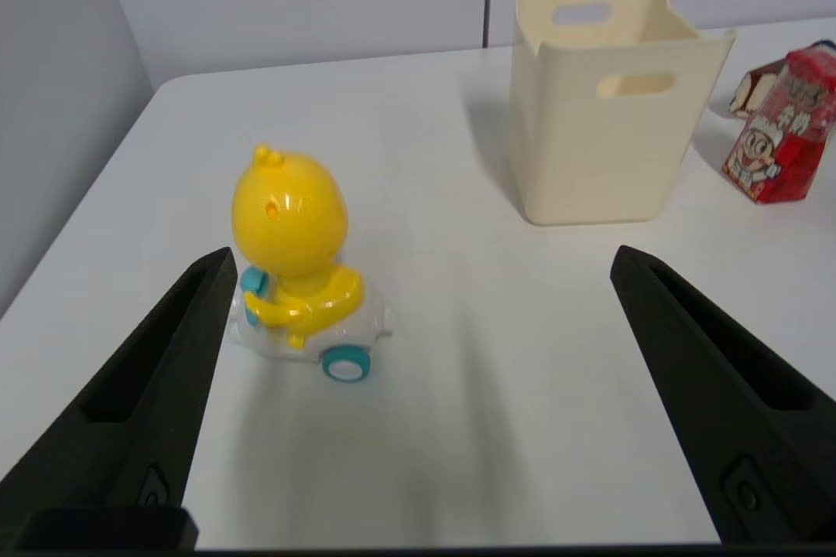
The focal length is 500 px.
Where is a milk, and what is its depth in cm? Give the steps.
Pixel: (779, 131)
Opposite edges: (761, 103), (826, 142)
Size in pixels = sqrt((826 - 761)^2 + (142 - 103)^2) = 76 px
Real size ≈ 4.6 cm
Distance from the camera = focal length * real size / size in pixels = 500 * 4.6 / 76 = 30.3 cm
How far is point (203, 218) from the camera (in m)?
0.382
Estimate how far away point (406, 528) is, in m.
0.214
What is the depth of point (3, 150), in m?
0.353
